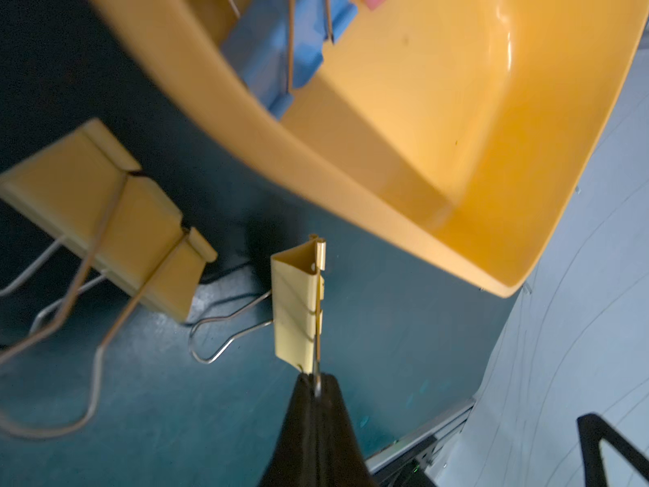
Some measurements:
depth at point (101, 56) (inches)	2.6
point (399, 386) depth (inches)	11.0
point (81, 432) camera depth (inches)	3.7
point (371, 87)-to-point (526, 389) depth gap (inches)	16.5
depth of point (537, 97) (inches)	7.0
point (536, 229) distance to camera (inches)	6.6
